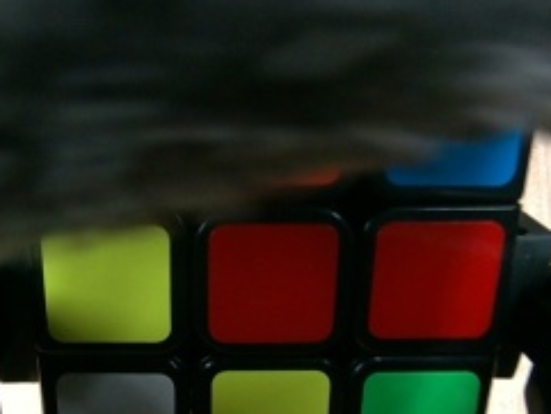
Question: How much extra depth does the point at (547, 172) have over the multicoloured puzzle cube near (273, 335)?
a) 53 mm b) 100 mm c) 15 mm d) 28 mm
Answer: b

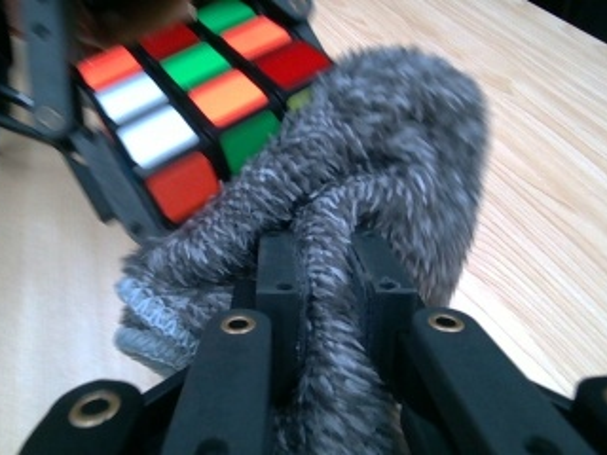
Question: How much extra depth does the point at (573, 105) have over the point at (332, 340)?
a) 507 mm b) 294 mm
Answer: b

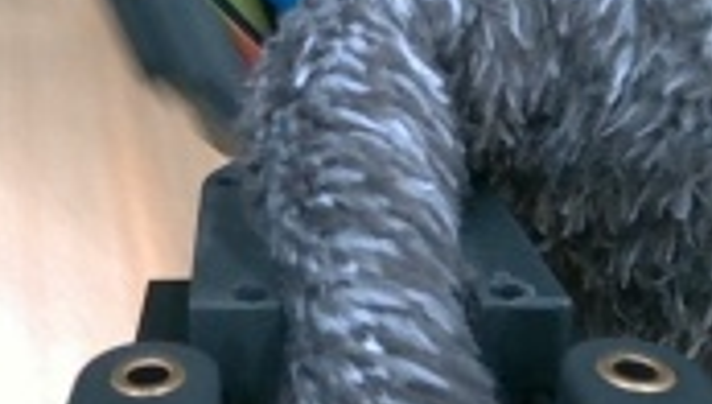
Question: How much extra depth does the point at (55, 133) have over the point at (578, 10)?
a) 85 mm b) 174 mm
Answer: b

